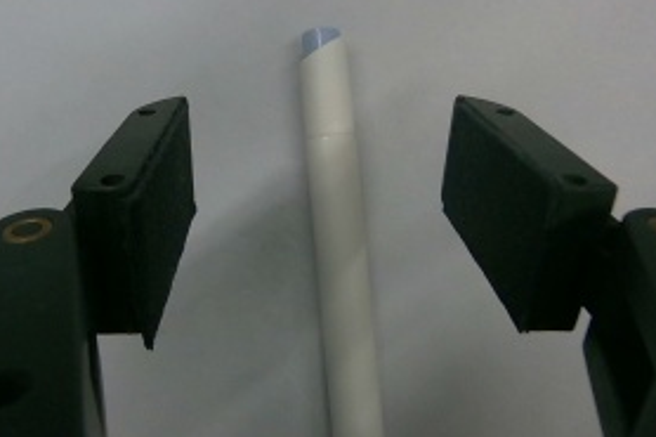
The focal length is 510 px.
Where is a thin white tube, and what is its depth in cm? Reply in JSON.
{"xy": [329, 121], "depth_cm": 13.1}
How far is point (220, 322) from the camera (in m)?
0.138
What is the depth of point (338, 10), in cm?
14.6
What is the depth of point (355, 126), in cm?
14.2
